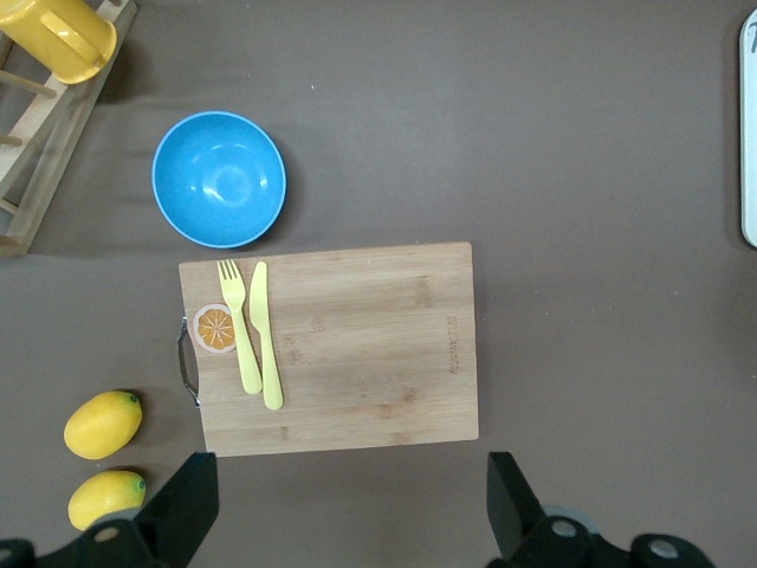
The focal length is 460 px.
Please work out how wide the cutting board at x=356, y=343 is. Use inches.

12.8 inches

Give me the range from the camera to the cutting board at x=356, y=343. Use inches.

20.9 inches

